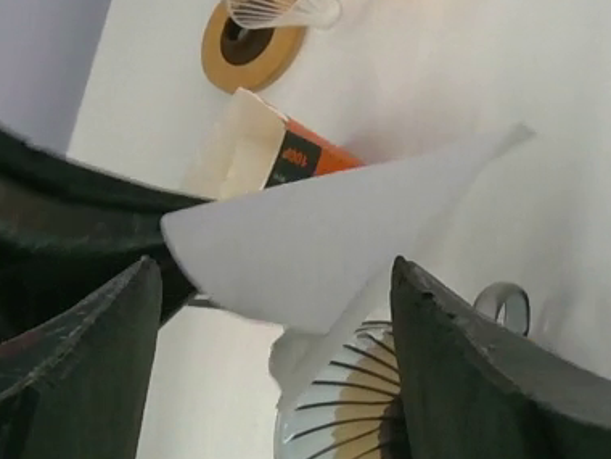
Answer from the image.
What is the distance between the camera and the surface at 375,131? Give it in centimeters.

49.7 cm

Work out how far the surface at 481,194 is from the camera's viewpoint. Give it in centimeters.

43.8 cm

whats closer to the camera the surface at 428,111 or the surface at 420,169

The surface at 420,169

Can you tell me whether the surface at 153,79 or the surface at 587,306 is closer to the camera?

The surface at 587,306

Looking at this photo, what's the depth of the surface at 402,107? Give it in centimeters.

48.7 cm

Estimate, in the real 3D scene, the distance from the surface at 587,306 to the surface at 420,169. Give it in centimeters.

25.5 cm

